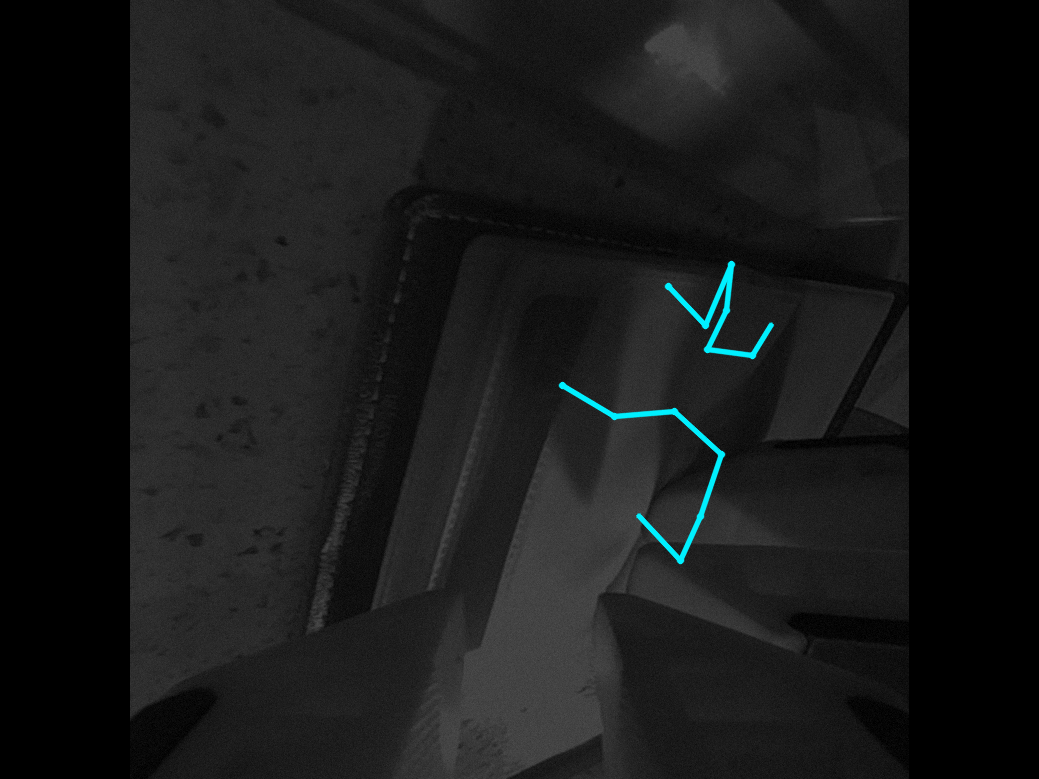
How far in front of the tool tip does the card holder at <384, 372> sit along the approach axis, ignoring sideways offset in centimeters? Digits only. 1.3
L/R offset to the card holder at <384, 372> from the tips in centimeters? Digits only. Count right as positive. -2.0
